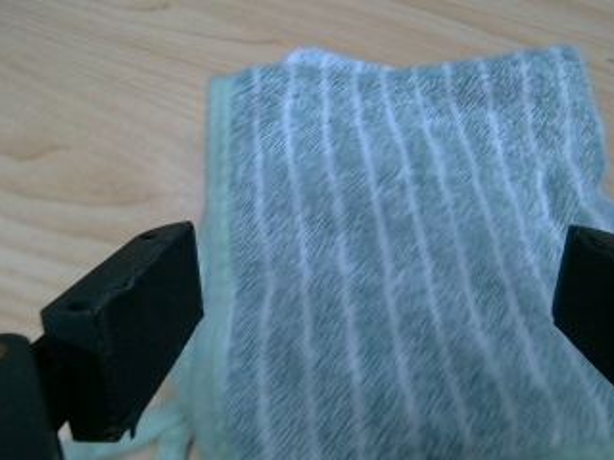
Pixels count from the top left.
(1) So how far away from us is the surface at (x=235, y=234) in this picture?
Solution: I'd say 6 inches.
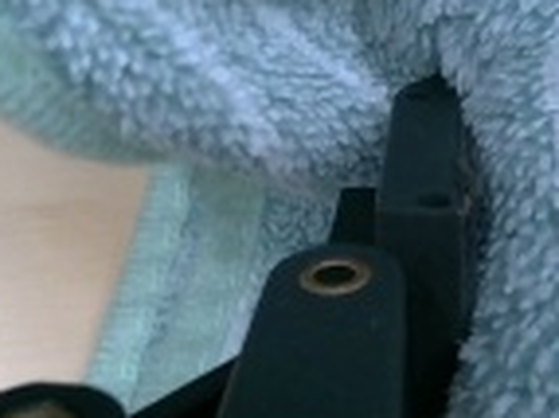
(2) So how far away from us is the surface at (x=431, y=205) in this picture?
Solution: I'd say 3 inches.
